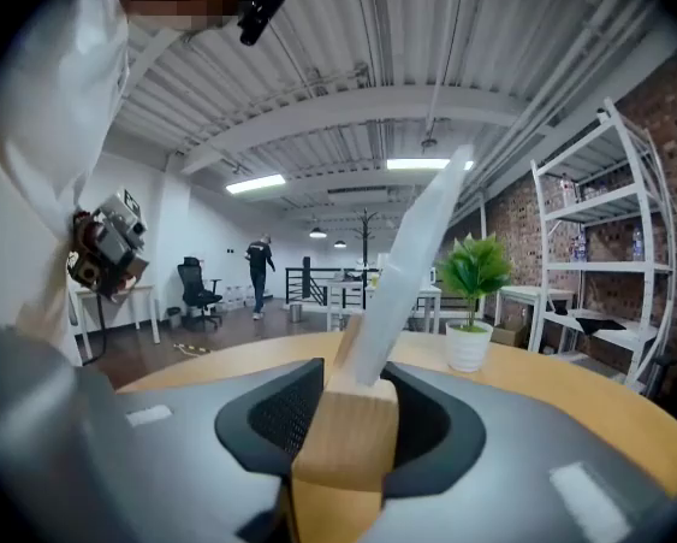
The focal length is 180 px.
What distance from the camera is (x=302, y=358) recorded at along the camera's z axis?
44.7 cm

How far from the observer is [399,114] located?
1.588 m

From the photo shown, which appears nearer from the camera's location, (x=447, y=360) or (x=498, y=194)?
(x=447, y=360)

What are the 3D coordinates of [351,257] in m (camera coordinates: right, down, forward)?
(0.391, -0.435, 5.383)

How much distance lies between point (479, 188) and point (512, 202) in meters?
1.125

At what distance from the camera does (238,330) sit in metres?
2.711

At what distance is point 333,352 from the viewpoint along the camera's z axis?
1.588ft

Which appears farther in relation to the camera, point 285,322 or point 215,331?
point 285,322

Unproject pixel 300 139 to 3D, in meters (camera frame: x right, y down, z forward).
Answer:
(-0.672, -2.179, 2.601)

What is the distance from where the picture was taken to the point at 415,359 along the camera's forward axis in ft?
1.348

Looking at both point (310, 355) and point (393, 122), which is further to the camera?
point (393, 122)

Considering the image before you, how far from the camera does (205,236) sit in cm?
352.0

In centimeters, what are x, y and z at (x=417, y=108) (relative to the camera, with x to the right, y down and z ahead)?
(81.8, -176.7, 144.8)

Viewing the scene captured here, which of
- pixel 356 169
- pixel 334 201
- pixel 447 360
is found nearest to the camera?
pixel 447 360

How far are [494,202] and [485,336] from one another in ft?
12.788

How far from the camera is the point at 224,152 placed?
2.290 m

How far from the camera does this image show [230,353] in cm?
44.7

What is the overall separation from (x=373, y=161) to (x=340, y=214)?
7.732 ft

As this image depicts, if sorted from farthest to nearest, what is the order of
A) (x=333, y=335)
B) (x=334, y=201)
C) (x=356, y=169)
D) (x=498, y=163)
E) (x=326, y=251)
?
1. (x=326, y=251)
2. (x=334, y=201)
3. (x=356, y=169)
4. (x=498, y=163)
5. (x=333, y=335)

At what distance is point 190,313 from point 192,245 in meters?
1.368

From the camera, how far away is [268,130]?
198.1cm

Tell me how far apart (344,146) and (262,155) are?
5.095ft

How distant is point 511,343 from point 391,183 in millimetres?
3377
